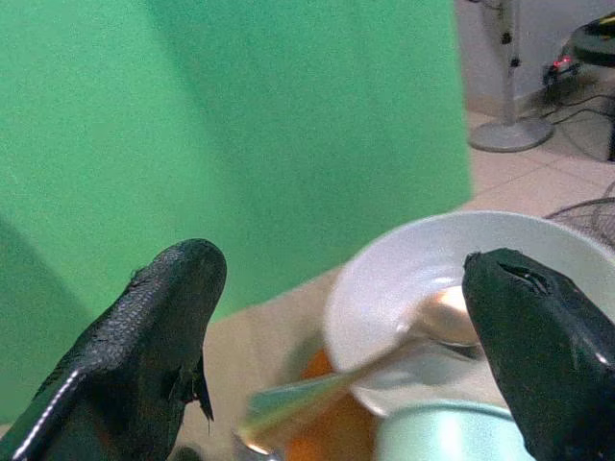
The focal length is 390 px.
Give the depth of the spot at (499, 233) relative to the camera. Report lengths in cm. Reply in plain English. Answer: Its depth is about 26.2 centimeters.
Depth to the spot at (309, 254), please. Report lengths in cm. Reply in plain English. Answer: The camera is 37.8 centimeters from the spot at (309, 254).
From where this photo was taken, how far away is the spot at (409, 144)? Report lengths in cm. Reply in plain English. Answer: Maybe 35.4 centimeters.
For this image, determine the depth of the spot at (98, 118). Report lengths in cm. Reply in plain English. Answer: Looks like 27.1 centimeters.
